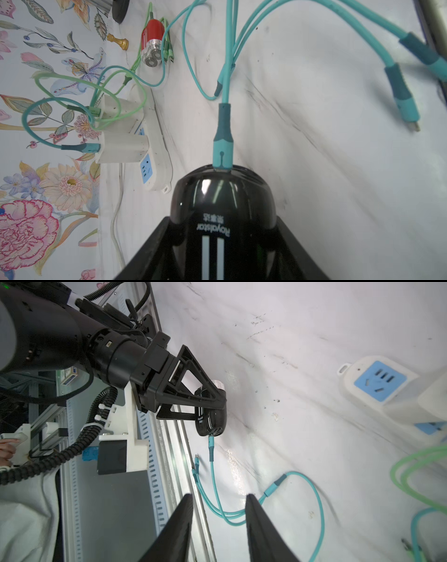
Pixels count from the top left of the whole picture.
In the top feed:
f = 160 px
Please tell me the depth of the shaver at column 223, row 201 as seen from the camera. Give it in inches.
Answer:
Approximately 2.7 in.
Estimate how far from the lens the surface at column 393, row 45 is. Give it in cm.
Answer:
I'd say 9.8 cm.
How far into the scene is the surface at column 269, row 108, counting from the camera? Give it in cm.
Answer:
The surface at column 269, row 108 sits about 15.1 cm away.
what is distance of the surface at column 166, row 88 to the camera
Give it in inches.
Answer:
The camera is 11.0 in from the surface at column 166, row 88.
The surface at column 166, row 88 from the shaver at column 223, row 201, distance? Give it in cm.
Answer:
Approximately 25.7 cm.
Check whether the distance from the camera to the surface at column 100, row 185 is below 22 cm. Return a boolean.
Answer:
false
